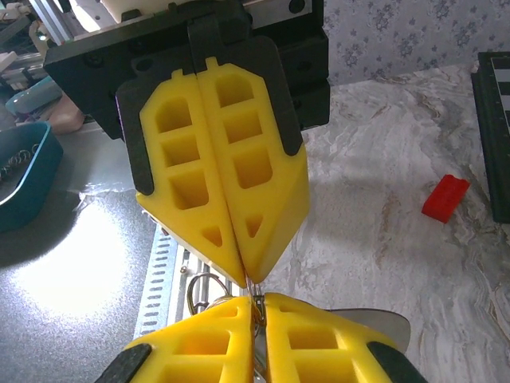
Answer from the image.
<question>From the wrist camera view, how far is the small red block from the fingertips?</question>
<answer>The small red block sits 38.4cm from the gripper's fingertips.</answer>
